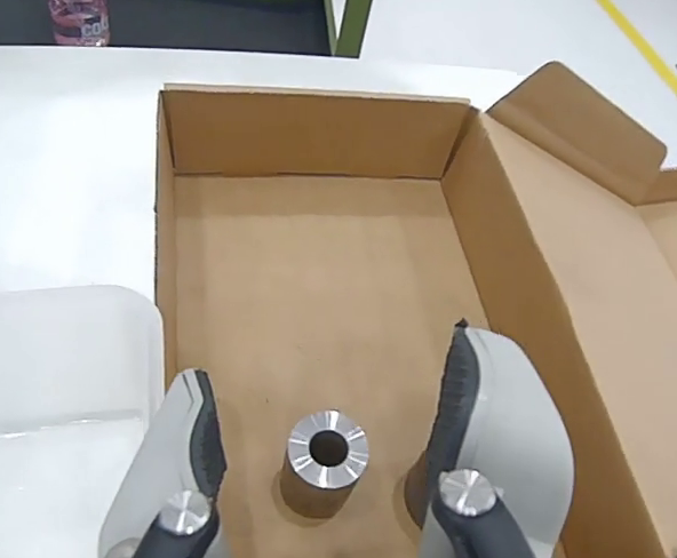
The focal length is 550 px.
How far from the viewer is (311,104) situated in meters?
0.38

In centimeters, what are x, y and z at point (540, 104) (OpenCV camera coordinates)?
(14.4, -12.5, 40.9)

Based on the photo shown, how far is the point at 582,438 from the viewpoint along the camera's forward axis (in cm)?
27.1

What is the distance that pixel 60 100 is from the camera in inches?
17.54

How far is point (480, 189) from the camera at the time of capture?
0.39 m

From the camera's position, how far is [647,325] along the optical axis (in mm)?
346

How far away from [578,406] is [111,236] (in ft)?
1.01

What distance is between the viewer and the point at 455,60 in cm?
183.1

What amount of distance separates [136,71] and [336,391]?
13.01 inches

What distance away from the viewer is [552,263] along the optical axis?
317mm

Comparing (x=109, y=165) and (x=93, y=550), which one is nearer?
(x=93, y=550)

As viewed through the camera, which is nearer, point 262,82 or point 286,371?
point 286,371

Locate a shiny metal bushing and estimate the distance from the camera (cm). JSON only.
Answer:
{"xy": [325, 462], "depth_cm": 25.5}

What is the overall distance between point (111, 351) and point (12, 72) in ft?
1.06

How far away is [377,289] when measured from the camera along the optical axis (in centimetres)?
36.9

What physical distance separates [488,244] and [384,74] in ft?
0.76

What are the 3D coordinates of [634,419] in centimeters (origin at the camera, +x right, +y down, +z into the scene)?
(15.1, 7.0, 26.5)

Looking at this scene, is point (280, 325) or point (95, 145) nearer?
point (280, 325)
